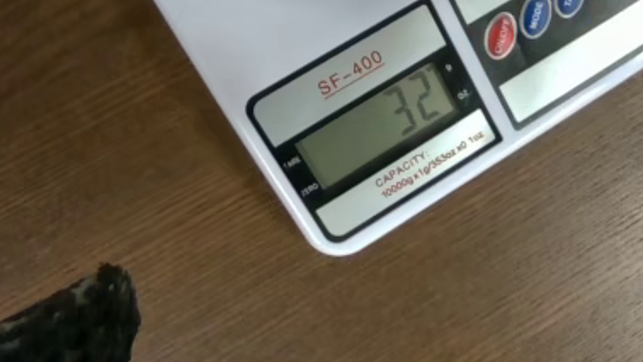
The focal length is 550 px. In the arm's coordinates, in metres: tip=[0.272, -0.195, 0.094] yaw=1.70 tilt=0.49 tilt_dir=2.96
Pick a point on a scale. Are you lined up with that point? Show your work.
Scale: at (373, 11)
Where the gripper would land: (361, 218)
Error right in the image ≈ 0.004 m
Error up in the image ≈ 0.067 m
Image right, in the arm's axes = (cos(yaw), sin(yaw)) = (cos(1.70), sin(1.70)) = (-0.129, 0.992)
Image up, in the arm's axes = (-sin(yaw), cos(yaw)) = (-0.992, -0.129)
Move = error right × image right + error up × image up = 0.004 × (-0.129, 0.992) + 0.067 × (-0.992, -0.129) = (-0.067, -0.005) m
New position = tip + move = (0.272, -0.195) + (-0.067, -0.005) = (0.205, -0.200) m
Length of the move = √((-0.067)² + (-0.005)²) = 0.067 m
Lined up (within 0.02 m)? 0.067 ≥ 0.02, so no
